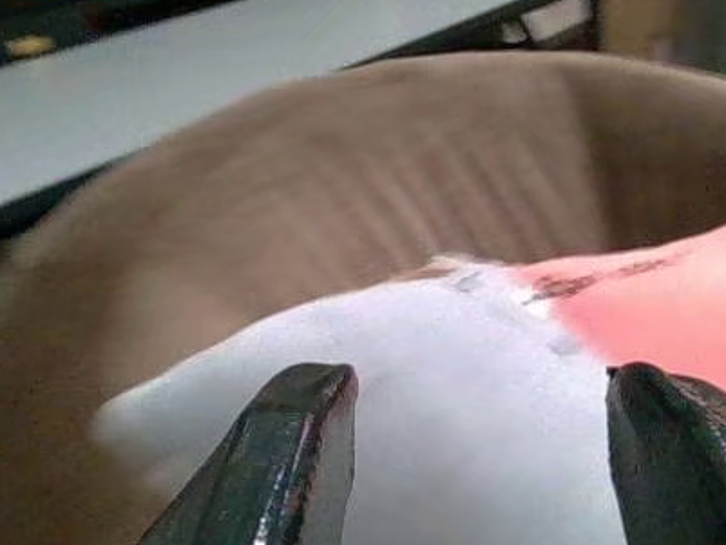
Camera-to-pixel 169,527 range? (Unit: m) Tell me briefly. Looks like 0.068 m.
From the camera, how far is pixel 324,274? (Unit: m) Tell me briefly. Looks like 0.527 m.
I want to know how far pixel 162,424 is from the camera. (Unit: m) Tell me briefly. About 0.296 m.
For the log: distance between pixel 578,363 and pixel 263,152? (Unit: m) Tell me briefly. About 0.308 m, straight-line.
